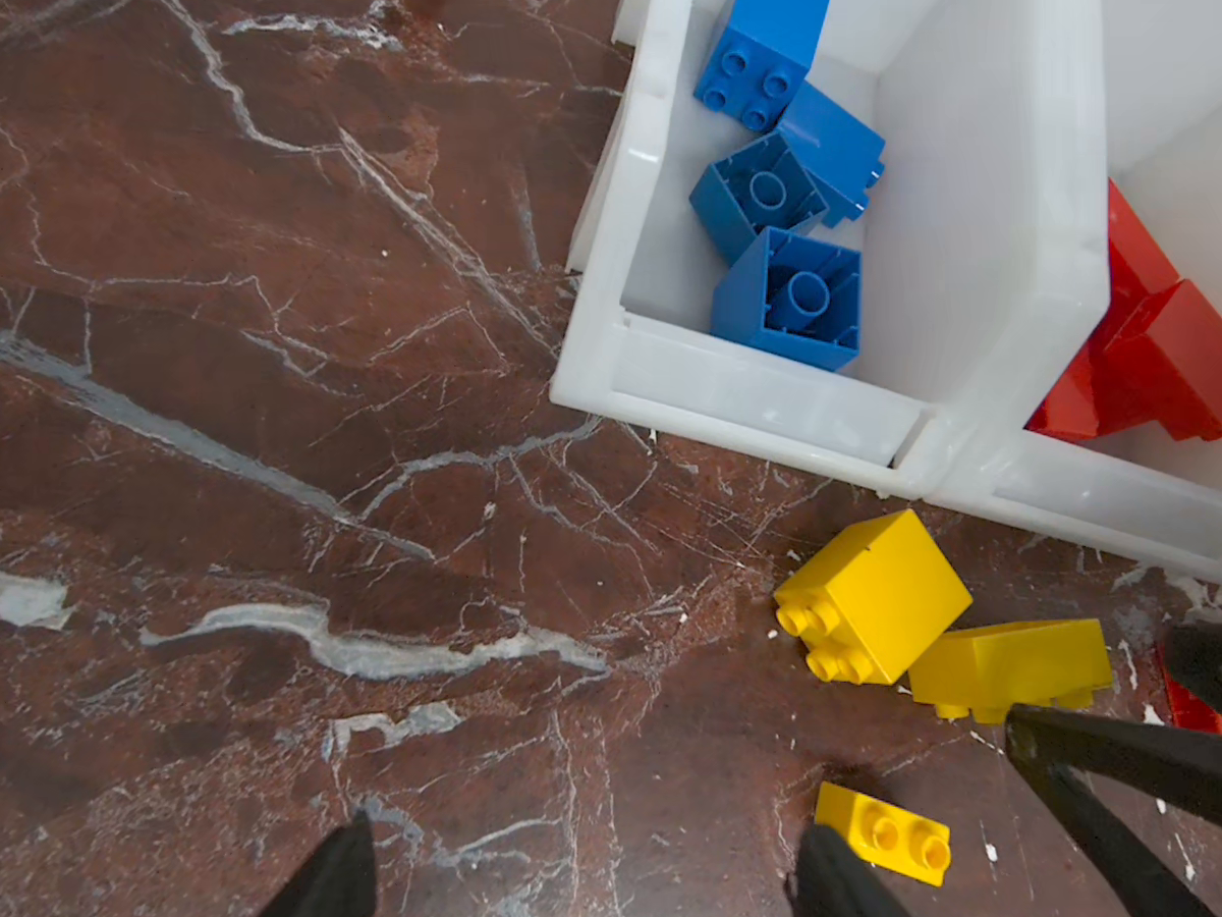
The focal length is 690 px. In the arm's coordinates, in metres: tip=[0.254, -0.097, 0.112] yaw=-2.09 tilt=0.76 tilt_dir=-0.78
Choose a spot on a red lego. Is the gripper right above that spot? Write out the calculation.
Red lego: at (1173, 353)
Where the gripper would land: (486, 767)
Gap right in the picture: about 0.209 m
Gap up in the picture: about 0.115 m
Picture right, in the arm's axes = (cos(yaw), sin(yaw)) = (cos(-2.09), sin(-2.09)) = (-0.496, -0.868)
Picture up, in the arm's axes = (-sin(yaw), cos(yaw)) = (0.868, -0.496)
Move = gap right * picture right + gap up * picture up = 0.209 * (-0.496, -0.868) + 0.115 * (0.868, -0.496) = (-0.004, -0.238) m
New position = tip + move = (0.254, -0.097) + (-0.004, -0.238) = (0.250, -0.335) m
Distance to move = sqrt((-0.004)^2 + (-0.238)^2) = 0.238 m
Lined up (within 0.02 m)? 0.238 >= 0.02, so no
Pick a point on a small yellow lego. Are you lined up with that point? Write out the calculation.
Small yellow lego: at (984, 670)
Where the gripper would land: (486, 767)
Gap right in the picture: about 0.141 m
Gap up in the picture: about 0.023 m
Picture right, in the arm's axes = (cos(yaw), sin(yaw)) = (cos(-2.09), sin(-2.09)) = (-0.496, -0.868)
Picture up, in the arm's axes = (-sin(yaw), cos(yaw)) = (0.868, -0.496)
Move = gap right * picture right + gap up * picture up = 0.141 * (-0.496, -0.868) + 0.023 * (0.868, -0.496) = (-0.050, -0.134) m
New position = tip + move = (0.254, -0.097) + (-0.050, -0.134) = (0.204, -0.231) m
Distance to move = sqrt((-0.050)^2 + (-0.134)^2) = 0.143 m
Lined up (within 0.02 m)? 0.143 >= 0.02, so no
